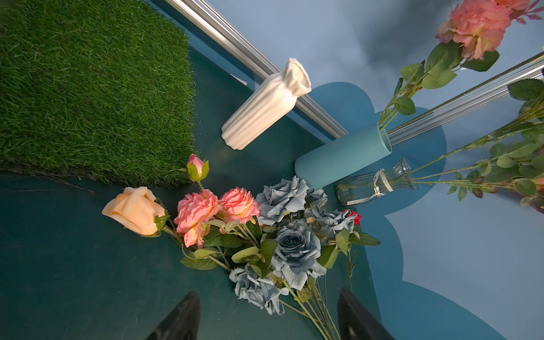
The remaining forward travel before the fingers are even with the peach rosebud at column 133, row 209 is 4 inches.
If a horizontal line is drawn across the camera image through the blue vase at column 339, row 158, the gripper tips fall below it.
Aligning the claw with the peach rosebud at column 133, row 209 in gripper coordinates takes 6 inches left and 1 inch down.
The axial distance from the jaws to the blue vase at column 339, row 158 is 13 inches.
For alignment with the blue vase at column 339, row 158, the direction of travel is right.
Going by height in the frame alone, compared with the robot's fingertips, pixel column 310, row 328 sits lower.
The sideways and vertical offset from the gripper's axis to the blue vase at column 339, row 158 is 6 inches right and 2 inches down.
